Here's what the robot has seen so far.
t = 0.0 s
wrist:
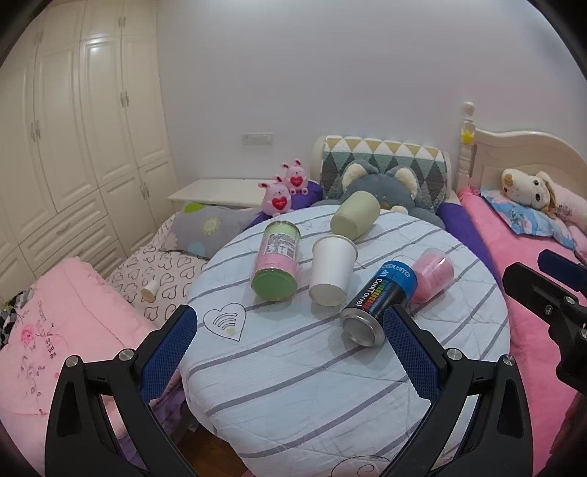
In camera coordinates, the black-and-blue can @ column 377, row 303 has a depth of 233 mm.
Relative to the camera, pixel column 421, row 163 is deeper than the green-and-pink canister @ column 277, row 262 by 630 mm.
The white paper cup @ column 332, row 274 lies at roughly 294 mm from the camera.
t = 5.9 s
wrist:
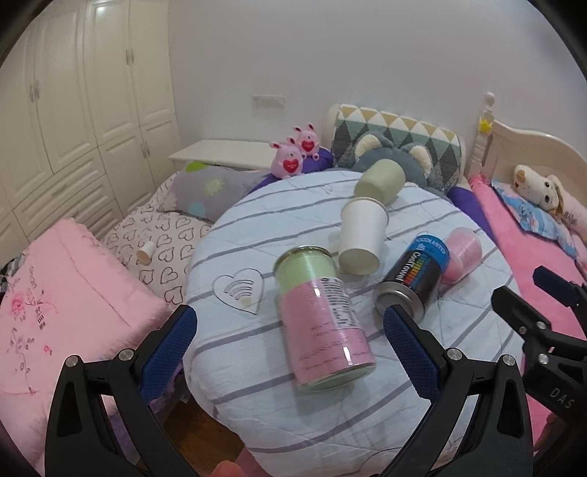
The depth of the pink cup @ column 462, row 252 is 235 mm.
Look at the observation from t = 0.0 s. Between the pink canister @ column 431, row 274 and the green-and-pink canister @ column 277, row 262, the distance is 218 mm.
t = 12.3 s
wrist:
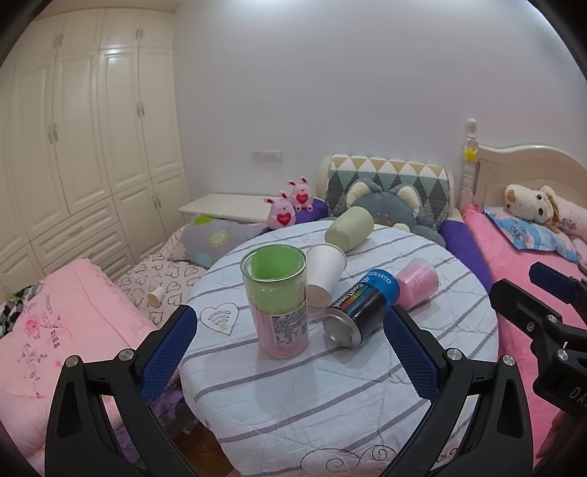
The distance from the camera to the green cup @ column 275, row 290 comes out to 206 mm.
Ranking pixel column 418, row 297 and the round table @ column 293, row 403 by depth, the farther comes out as pixel column 418, row 297.
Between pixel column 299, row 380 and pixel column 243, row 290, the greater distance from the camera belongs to pixel column 243, row 290.
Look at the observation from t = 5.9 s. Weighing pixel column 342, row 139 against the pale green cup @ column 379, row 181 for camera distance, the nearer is the pale green cup @ column 379, row 181.
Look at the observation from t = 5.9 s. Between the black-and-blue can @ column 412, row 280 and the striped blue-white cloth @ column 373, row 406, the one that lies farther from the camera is the black-and-blue can.
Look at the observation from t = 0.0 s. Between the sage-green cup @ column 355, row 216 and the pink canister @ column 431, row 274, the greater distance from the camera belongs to the sage-green cup.
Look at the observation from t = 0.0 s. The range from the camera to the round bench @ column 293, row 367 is 234 mm.
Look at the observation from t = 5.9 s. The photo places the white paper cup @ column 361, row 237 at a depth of 263 mm.
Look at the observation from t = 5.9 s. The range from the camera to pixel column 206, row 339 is 215 mm.
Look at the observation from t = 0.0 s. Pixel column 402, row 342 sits 86 mm from the camera.
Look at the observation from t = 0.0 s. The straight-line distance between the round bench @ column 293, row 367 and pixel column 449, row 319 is 230 mm.
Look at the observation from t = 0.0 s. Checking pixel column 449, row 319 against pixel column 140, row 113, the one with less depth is pixel column 449, row 319.
